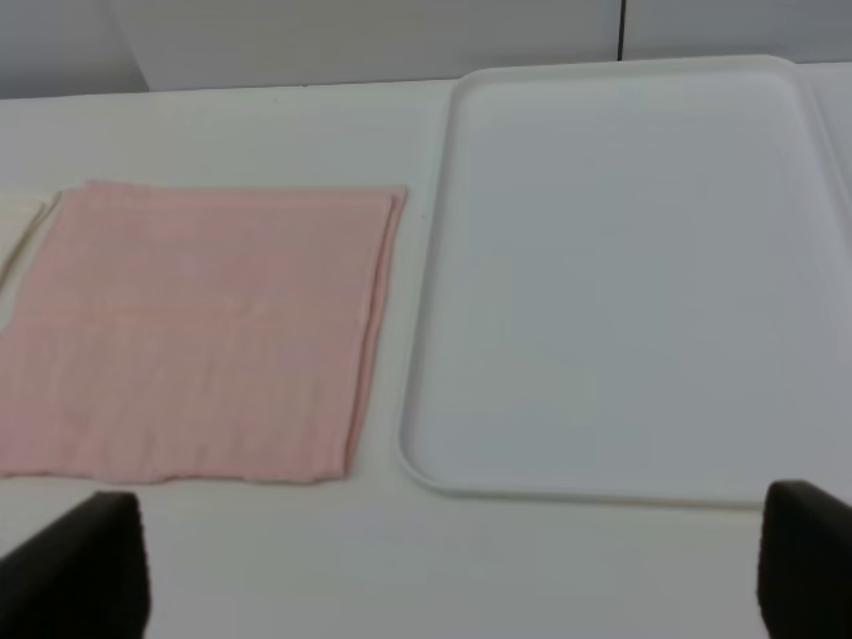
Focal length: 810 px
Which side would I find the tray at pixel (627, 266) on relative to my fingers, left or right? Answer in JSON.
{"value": "right"}
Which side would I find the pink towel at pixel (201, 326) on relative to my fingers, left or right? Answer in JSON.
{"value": "left"}
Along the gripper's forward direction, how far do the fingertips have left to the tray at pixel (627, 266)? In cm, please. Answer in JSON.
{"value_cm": 39}
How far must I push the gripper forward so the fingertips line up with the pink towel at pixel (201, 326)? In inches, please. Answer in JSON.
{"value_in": 15}
